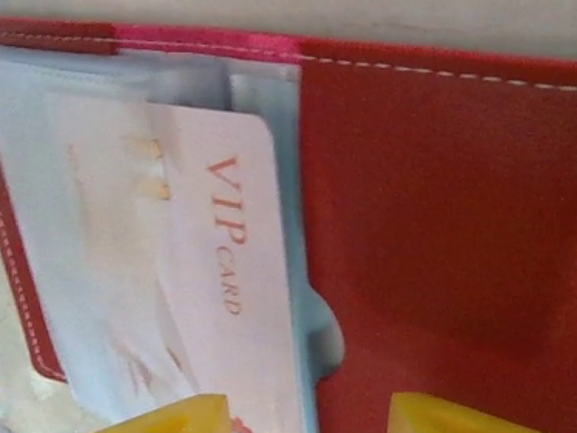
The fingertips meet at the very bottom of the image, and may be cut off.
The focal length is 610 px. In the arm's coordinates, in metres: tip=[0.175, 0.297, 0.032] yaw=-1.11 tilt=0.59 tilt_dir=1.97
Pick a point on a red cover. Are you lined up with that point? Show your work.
Red cover: pixel (533, 231)
Spot straight below the gripper: (356, 368)
Error right in the picture ≈ 0.025 m
Error up in the picture ≈ 0.032 m
Picture right, in the arm's axes = (cos(yaw), sin(yaw)) = (cos(-1.11), sin(-1.11)) = (0.445, -0.896)
Picture up, in the arm's axes = (-sin(yaw), cos(yaw)) = (0.896, 0.445)
Move = error right · picture right + error up · picture up = 0.025 · (0.445, -0.896) + 0.032 · (0.896, 0.445) = (0.040, -0.008) m
Target = tip + move = (0.175, 0.297) + (0.040, -0.008) = (0.215, 0.289) m
Length of the move = √(0.040² + (-0.008)²) = 0.041 m
Lined up (within 0.02 m)? 0.041 ≥ 0.02, so no
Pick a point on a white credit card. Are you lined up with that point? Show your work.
White credit card: pixel (221, 255)
Spot straight below the gripper: (356, 368)
Error right in the picture ≈ -0.022 m
Error up in the picture ≈ 0.019 m
Picture right, in the arm's axes = (cos(yaw), sin(yaw)) = (cos(-1.11), sin(-1.11)) = (0.445, -0.896)
Picture up, in the arm's axes = (-sin(yaw), cos(yaw)) = (0.896, 0.445)
Move = error right · picture right + error up · picture up = -0.022 · (0.445, -0.896) + 0.019 · (0.896, 0.445) = (0.007, 0.028) m
Target = tip + move = (0.175, 0.297) + (0.007, 0.028) = (0.182, 0.325) m
Length of the move = √(0.007² + 0.028²) = 0.029 m
Lined up (within 0.02 m)? 0.029 ≥ 0.02, so no
